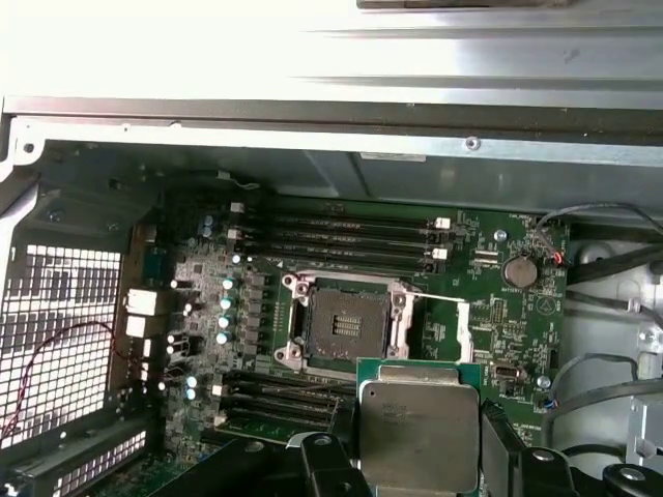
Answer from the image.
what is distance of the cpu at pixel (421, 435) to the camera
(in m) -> 0.136 m.
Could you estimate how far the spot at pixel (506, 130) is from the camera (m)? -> 0.154 m.
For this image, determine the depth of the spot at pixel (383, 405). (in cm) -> 14.0 cm.
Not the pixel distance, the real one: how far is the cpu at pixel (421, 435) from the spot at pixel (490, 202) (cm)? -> 17.2 cm.
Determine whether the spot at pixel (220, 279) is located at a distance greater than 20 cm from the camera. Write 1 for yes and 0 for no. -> 1
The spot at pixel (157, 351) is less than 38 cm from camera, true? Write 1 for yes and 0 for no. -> 1
